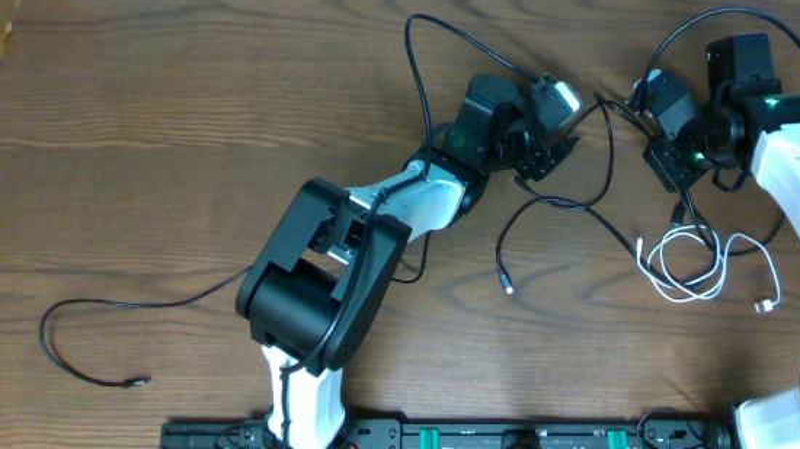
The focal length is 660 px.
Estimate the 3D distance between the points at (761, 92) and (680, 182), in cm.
14.7
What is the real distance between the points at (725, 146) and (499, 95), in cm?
23.7
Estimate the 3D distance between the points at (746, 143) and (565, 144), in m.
0.265
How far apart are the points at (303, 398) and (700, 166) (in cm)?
48.1
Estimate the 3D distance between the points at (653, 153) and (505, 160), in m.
0.171
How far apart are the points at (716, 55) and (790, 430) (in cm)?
36.3
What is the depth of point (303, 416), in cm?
60.4
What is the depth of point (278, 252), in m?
0.506
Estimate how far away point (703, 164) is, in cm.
73.1
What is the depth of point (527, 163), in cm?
84.2
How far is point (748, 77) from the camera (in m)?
0.652
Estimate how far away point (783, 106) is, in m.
0.592
